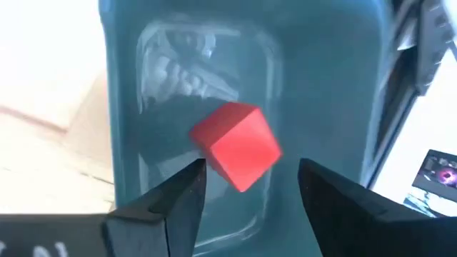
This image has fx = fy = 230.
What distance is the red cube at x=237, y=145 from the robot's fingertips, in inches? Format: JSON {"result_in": 0.5}
